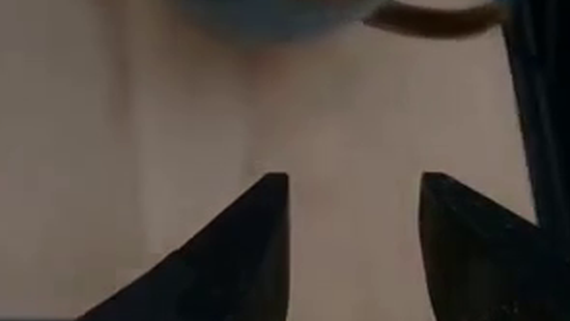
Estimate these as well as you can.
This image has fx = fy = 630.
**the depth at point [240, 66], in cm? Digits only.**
28.2

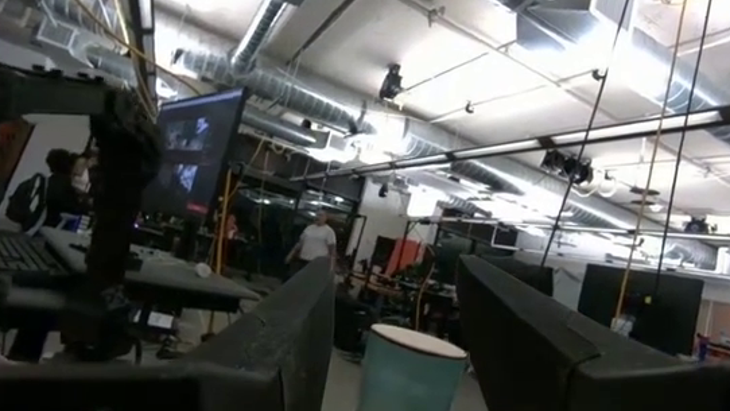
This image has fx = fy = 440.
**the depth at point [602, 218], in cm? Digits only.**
480.8

